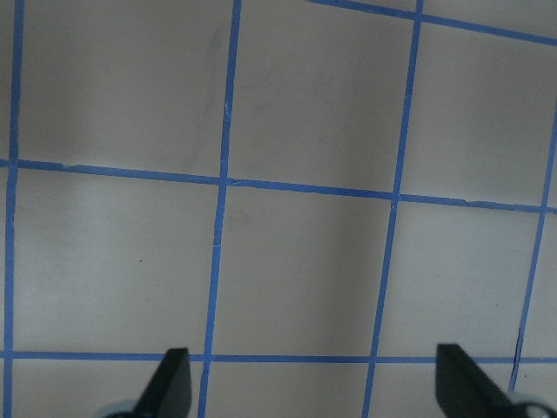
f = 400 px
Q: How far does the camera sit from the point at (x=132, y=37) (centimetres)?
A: 47.5cm
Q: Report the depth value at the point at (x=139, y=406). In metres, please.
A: 0.111m
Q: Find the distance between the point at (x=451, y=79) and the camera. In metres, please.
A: 0.545m
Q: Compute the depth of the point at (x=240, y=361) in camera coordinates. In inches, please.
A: 21.6in
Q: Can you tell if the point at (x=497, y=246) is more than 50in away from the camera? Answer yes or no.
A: no
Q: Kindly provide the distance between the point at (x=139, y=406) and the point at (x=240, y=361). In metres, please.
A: 0.464m
